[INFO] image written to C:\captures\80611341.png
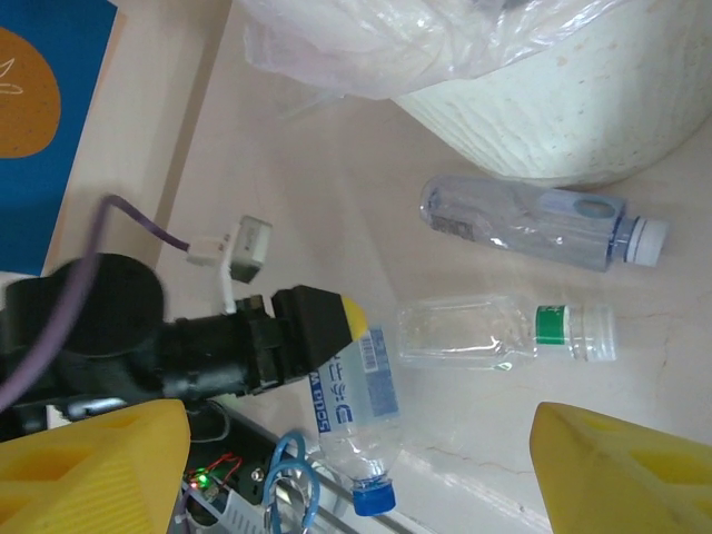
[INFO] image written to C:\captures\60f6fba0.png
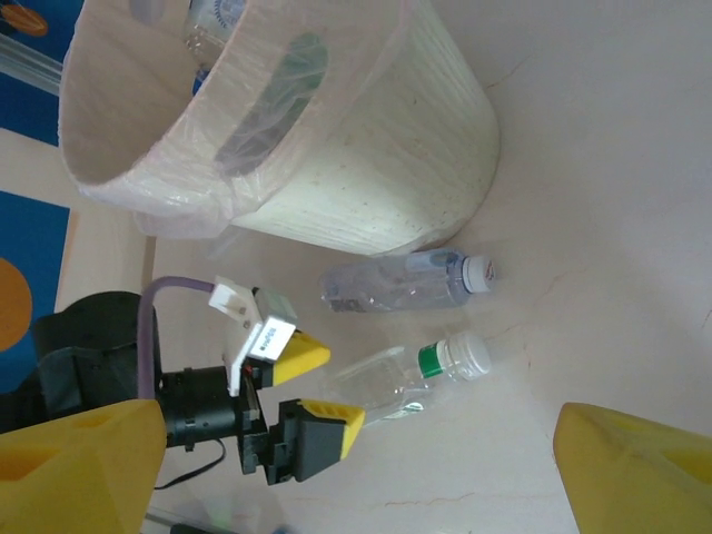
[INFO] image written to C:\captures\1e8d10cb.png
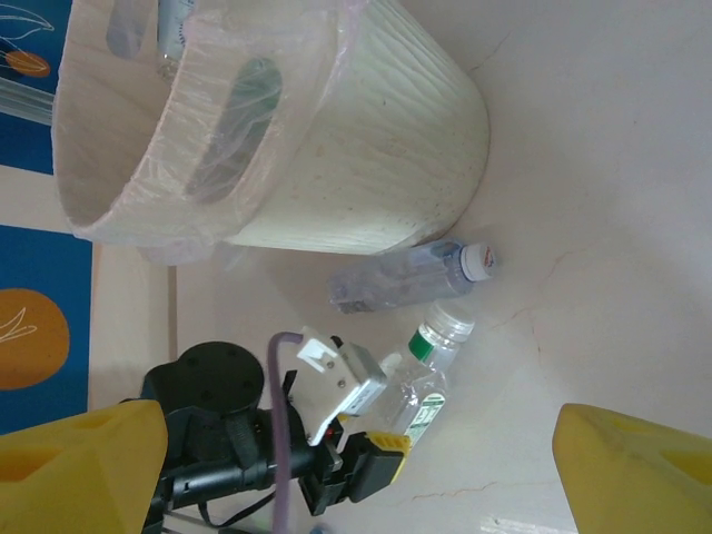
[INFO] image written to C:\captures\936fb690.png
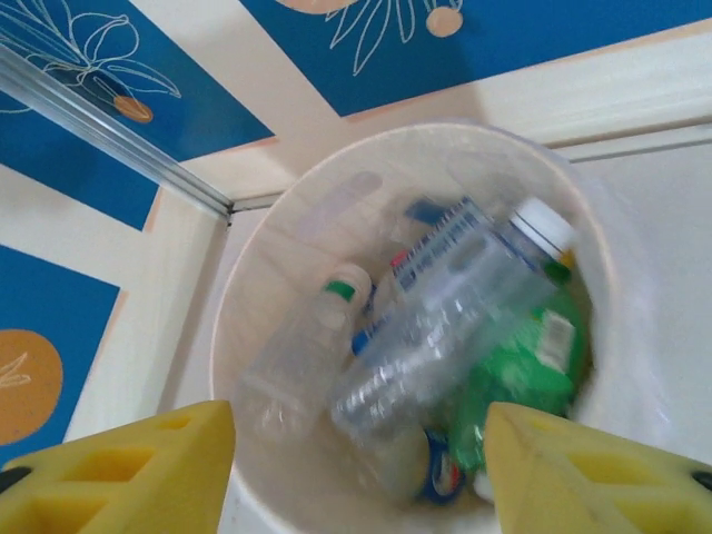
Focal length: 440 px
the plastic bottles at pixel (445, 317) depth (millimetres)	270
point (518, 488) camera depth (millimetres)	77
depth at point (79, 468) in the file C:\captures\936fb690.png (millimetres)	65
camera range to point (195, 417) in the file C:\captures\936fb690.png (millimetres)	81
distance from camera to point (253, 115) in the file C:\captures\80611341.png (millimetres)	619
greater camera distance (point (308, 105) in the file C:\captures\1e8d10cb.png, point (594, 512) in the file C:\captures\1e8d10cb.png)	point (308, 105) in the file C:\captures\1e8d10cb.png
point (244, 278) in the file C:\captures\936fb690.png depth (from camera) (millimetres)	341
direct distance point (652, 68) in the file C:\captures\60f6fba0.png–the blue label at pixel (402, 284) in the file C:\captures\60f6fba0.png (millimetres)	272
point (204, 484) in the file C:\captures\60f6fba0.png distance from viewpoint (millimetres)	599
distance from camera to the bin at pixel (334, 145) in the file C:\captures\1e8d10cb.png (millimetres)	271
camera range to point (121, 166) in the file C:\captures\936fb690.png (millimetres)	766
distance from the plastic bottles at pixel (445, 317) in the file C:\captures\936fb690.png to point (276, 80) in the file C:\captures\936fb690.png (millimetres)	433
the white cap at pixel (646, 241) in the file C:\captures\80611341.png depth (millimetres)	288
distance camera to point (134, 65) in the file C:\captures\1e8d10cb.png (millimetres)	391
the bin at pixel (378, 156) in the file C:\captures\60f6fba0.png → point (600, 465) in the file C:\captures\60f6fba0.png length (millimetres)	241
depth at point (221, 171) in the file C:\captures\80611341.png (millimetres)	637
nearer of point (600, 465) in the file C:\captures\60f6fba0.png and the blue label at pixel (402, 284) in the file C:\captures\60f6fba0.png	point (600, 465) in the file C:\captures\60f6fba0.png
